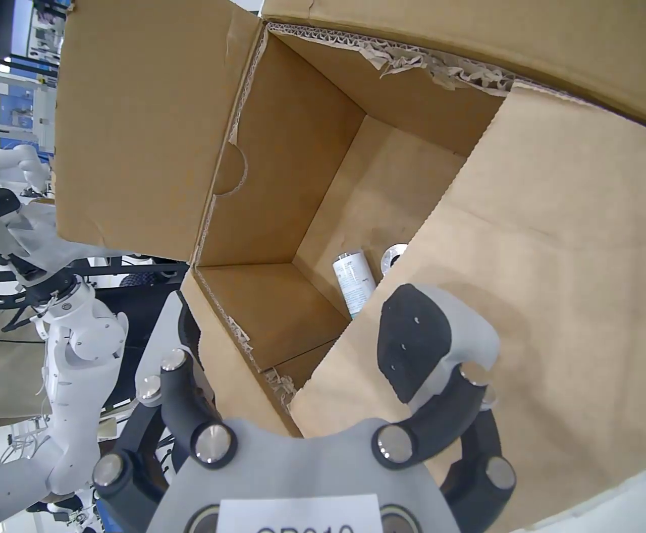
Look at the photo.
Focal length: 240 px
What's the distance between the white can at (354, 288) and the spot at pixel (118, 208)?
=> ~24.1 centimetres.
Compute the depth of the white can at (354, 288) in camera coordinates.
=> ~27.4 centimetres.
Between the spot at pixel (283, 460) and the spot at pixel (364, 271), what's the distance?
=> ~22.5 centimetres.
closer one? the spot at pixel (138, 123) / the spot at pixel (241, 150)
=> The spot at pixel (138, 123).
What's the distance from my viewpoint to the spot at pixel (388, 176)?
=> ~27.7 centimetres.
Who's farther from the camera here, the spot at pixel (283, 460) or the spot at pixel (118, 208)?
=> The spot at pixel (118, 208).
